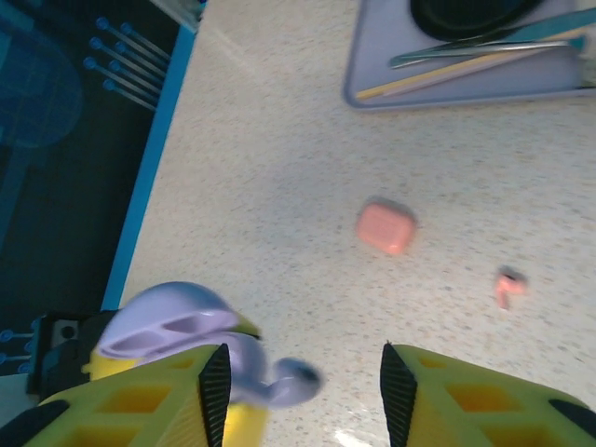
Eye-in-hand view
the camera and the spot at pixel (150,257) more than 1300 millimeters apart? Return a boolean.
False
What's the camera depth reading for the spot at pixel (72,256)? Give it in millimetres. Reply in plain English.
From the viewpoint of this photo, the spot at pixel (72,256) is 633 millimeters away.
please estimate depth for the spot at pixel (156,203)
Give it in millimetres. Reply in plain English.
From where the picture was taken, the spot at pixel (156,203) is about 638 millimeters away.
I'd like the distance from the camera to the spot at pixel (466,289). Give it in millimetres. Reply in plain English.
The spot at pixel (466,289) is at a depth of 336 millimeters.
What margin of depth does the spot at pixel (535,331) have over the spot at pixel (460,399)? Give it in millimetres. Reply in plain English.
Taking the spot at pixel (460,399) as the reference, the spot at pixel (535,331) is farther away by 231 millimeters.
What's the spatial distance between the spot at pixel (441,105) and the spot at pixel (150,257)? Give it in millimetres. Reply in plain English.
From the spot at pixel (441,105) to the spot at pixel (150,257) it is 496 millimeters.
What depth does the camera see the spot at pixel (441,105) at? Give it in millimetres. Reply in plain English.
Seen from the camera, the spot at pixel (441,105) lies at a depth of 388 millimeters.
